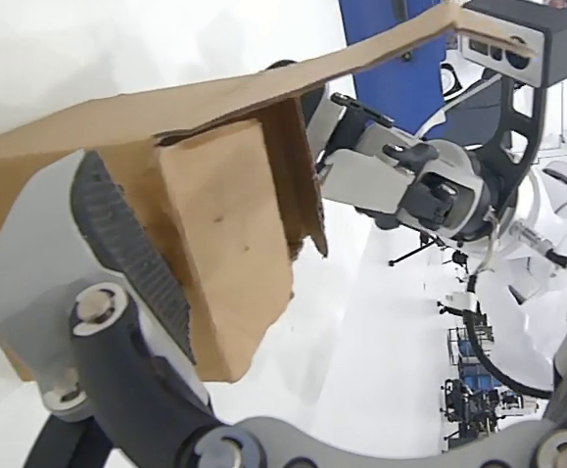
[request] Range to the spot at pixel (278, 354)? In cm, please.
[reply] Around 38.5 cm.
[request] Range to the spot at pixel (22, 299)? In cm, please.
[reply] Around 8.8 cm.
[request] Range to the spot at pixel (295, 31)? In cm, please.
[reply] Around 44.5 cm.
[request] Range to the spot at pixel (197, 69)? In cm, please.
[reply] Around 29.2 cm.
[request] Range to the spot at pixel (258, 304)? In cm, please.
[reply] Around 16.0 cm.
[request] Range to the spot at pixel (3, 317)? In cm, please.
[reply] Around 8.8 cm.
